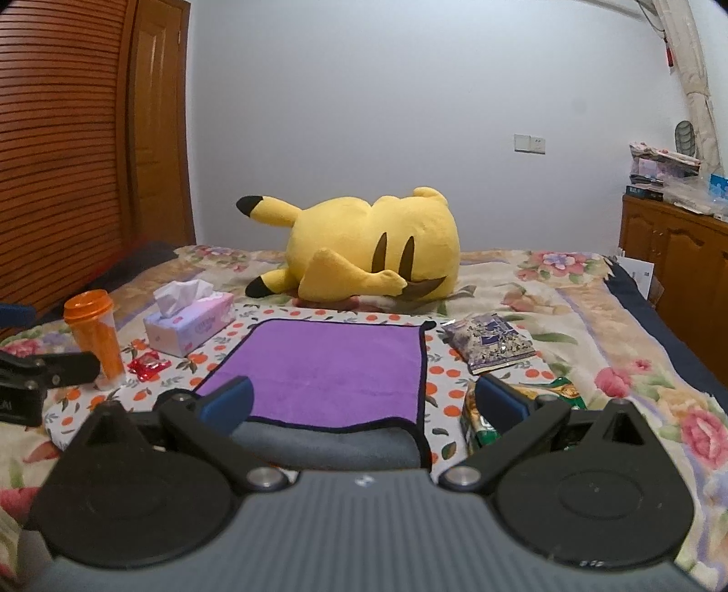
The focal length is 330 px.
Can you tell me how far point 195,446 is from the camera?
0.212 feet

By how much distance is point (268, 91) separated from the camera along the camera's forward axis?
1562 mm

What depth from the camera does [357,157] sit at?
1.632 metres

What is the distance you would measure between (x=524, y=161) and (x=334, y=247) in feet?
4.323

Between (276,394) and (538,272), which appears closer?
(276,394)

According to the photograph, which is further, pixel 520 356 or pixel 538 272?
pixel 538 272

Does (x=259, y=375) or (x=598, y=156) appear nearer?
(x=259, y=375)

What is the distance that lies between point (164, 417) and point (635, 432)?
0.407 feet

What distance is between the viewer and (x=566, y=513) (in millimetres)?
40

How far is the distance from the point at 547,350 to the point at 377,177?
137.8cm

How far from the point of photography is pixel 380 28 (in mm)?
1335

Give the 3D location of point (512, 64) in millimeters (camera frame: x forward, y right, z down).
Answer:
(1287, 748, -1189)

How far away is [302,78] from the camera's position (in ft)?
4.948

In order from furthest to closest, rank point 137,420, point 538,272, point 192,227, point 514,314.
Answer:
point 192,227
point 538,272
point 514,314
point 137,420

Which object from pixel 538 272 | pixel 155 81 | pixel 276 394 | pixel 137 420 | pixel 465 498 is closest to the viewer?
pixel 465 498

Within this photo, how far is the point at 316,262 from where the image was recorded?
62.3 centimetres

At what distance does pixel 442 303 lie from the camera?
71.2cm

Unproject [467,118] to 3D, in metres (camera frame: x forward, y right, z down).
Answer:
(1.454, 0.508, -0.897)

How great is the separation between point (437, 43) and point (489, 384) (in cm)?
182.3

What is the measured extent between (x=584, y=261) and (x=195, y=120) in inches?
84.48

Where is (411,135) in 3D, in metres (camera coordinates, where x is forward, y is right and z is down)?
(1.541, 0.231, -0.819)

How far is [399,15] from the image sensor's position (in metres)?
1.287

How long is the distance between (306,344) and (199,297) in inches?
8.54
